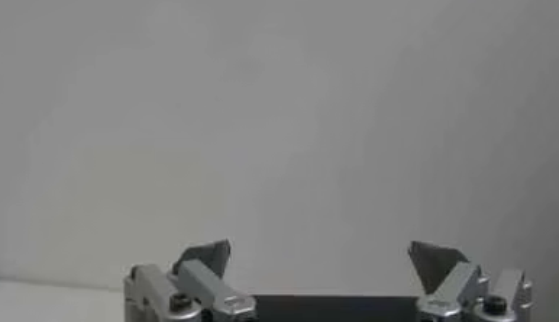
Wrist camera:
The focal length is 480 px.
In this picture, how far from the camera is the point at (517, 137)? Round it. Answer: 54cm
In this picture, how far from the camera is the point at (343, 168)? Round it. Answer: 57cm
In this picture, how far from the camera is the point at (220, 125)? Round it. Answer: 58cm
In this picture, how far from the camera is the point at (60, 282)? Round it. Answer: 63cm
In this picture, how far from the camera is the point at (520, 211)? Round it. Answer: 56cm
